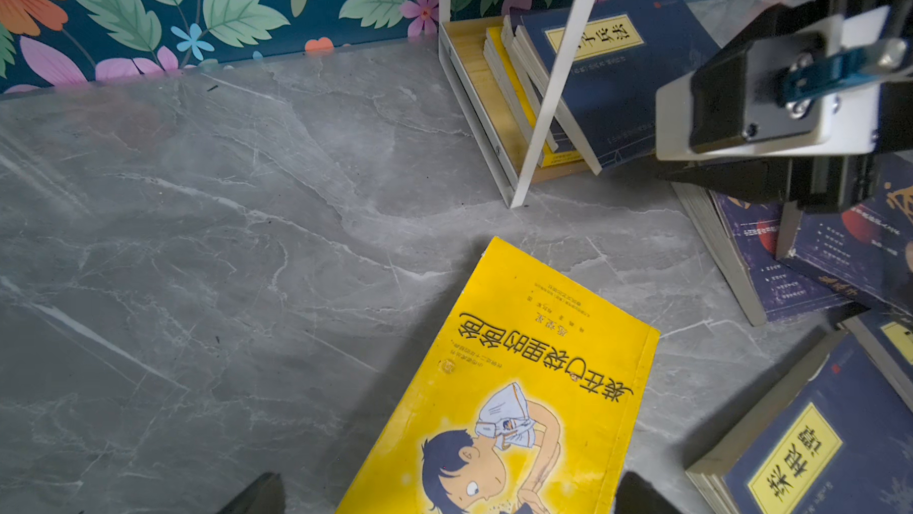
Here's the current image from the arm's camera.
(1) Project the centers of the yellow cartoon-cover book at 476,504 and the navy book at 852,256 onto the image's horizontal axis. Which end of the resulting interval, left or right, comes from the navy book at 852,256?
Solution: right
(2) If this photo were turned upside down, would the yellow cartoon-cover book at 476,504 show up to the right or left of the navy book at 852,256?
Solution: right
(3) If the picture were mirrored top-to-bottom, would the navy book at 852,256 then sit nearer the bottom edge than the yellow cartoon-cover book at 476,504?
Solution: yes
